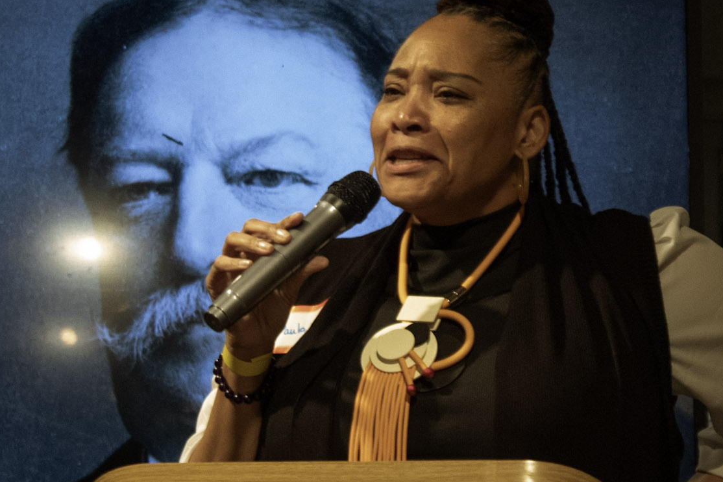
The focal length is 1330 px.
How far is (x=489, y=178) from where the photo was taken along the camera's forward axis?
1588mm

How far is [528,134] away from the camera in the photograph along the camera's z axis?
63.8 inches

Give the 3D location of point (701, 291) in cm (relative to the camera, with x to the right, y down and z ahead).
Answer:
(40, 6, 156)

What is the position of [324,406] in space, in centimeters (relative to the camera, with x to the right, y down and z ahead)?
(-4, 19, 153)

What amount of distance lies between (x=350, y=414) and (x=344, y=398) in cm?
2

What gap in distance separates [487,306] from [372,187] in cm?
20

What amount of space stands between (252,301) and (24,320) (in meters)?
1.29

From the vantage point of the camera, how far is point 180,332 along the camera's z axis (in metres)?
2.52

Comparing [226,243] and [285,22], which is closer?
[226,243]

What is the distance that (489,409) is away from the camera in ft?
4.77

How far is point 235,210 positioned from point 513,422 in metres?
1.20

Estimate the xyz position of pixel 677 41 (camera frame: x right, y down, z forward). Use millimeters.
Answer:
(581, -367, 2419)

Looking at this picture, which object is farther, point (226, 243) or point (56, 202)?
point (56, 202)

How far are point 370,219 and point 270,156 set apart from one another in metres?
0.22

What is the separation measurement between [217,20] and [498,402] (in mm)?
1318

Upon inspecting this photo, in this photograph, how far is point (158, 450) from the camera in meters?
2.49

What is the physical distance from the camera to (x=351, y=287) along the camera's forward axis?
1.67 meters

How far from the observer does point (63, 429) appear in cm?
251

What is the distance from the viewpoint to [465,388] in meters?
1.48

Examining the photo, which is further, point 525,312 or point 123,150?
point 123,150

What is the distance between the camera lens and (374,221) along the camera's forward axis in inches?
99.5
